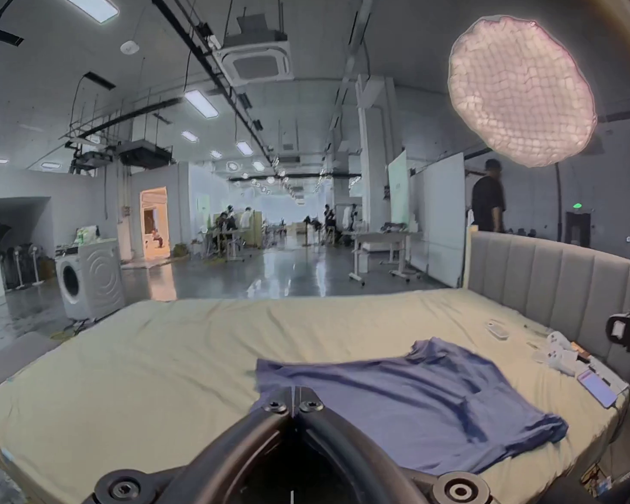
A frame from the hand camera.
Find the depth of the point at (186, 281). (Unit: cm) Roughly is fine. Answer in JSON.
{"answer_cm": 371}
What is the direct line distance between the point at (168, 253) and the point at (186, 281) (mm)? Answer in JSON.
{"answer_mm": 3560}
